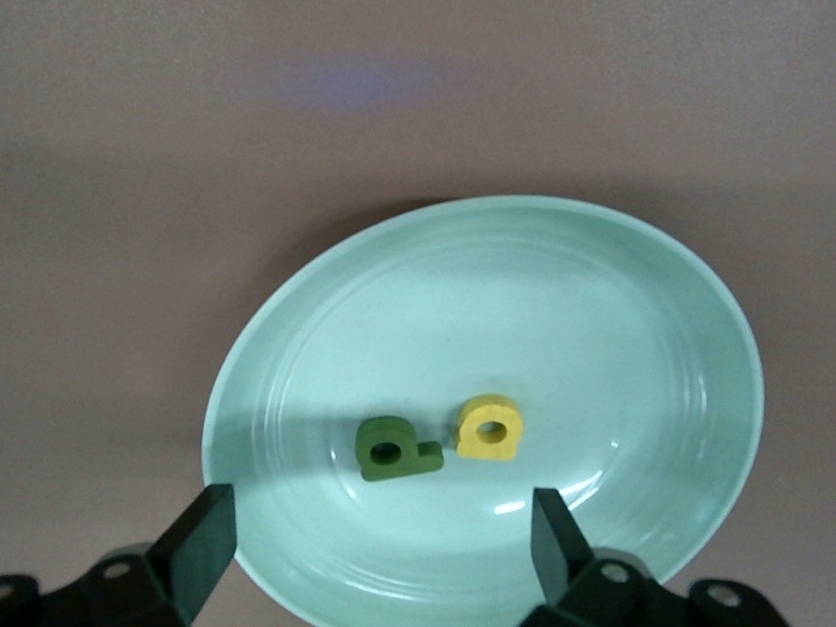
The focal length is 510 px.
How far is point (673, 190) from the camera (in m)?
0.172
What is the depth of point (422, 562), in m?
0.222
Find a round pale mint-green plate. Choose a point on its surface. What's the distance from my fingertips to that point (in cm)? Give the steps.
Where the fingertips would meet: at (387, 499), depth ≈ 16.4 cm
Round pale mint-green plate: at (627, 327), depth ≈ 18.4 cm
Forward = object depth − fingertip depth = 18.4 − 16.4 = 2.0 cm
Right of the fingertips ≈ 8.6 cm
Down from the fingertips ≈ -5.5 cm
Distance = √(forward² + right² + down²) = √(2.0² + 8.6² + (-5.5)²) = 10.4 cm
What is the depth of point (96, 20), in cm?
13.8
